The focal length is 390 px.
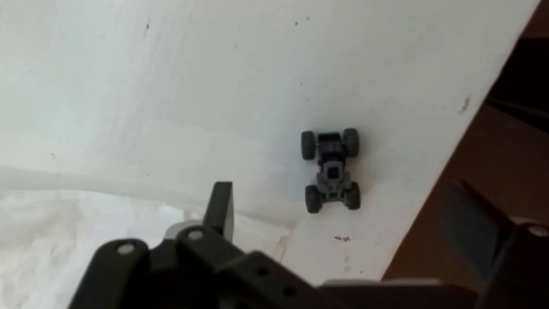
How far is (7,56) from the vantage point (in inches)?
6.58

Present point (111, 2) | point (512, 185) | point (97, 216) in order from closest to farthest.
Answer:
point (111, 2) → point (97, 216) → point (512, 185)

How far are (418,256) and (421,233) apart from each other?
0.07 metres

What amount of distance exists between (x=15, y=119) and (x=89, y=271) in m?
0.11

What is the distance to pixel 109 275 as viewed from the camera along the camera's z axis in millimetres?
97

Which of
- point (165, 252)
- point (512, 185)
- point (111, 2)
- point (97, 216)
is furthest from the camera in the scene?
point (512, 185)

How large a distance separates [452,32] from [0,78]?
196mm

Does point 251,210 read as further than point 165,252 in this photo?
Yes

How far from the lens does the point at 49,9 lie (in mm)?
162

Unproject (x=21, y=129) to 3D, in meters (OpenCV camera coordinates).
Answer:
(-0.116, -0.011, 0.177)

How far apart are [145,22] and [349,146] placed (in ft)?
0.33

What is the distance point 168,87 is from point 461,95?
12.9cm

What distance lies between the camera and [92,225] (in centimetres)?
18.5

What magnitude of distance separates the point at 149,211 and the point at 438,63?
14.5 cm

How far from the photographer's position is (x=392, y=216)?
19.0 centimetres

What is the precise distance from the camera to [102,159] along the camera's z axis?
0.18 meters

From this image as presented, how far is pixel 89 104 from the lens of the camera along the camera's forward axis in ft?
0.57

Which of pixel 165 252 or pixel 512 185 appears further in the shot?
pixel 512 185

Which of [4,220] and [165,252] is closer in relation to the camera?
[165,252]

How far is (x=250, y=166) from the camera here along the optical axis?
18.1cm

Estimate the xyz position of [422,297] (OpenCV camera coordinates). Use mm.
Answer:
(34, 33, 93)

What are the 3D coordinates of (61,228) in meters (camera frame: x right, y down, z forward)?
(-0.101, 0.035, 0.184)

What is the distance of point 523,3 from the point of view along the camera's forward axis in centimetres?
16.1
